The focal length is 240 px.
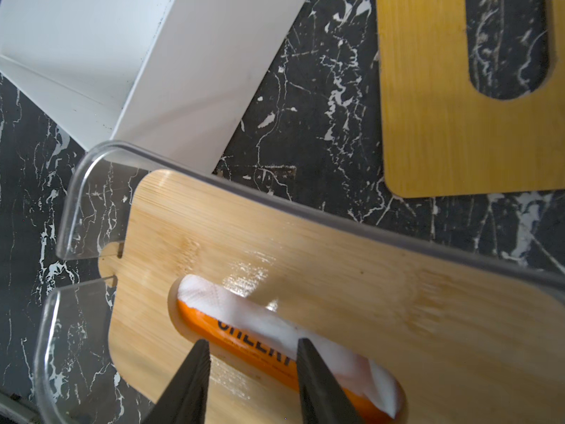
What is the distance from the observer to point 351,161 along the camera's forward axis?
16.9 centimetres

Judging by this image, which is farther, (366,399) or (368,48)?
(368,48)

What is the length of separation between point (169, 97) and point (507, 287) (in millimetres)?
149

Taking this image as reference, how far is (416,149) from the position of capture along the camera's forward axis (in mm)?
159

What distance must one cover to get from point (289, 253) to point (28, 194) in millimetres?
350

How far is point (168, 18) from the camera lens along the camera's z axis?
0.094 m

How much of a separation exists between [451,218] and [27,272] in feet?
1.380

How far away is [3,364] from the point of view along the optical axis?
252 millimetres

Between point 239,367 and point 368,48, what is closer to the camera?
point 239,367

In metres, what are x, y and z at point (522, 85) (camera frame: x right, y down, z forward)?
(0.132, -0.065, 0.150)

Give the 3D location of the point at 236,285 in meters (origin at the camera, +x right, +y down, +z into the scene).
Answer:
(-0.021, 0.030, 0.100)

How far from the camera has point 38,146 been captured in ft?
0.814

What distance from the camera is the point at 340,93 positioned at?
0.172 m

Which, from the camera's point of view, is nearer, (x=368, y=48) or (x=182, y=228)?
(x=182, y=228)

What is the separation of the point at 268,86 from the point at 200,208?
123 millimetres

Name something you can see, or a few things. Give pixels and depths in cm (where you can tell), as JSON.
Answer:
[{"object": "bamboo lid", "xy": [364, 264], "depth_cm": 8.8}, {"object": "clear box", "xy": [69, 219]}]

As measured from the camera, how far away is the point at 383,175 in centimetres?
16.5

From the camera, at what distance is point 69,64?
0.161 metres
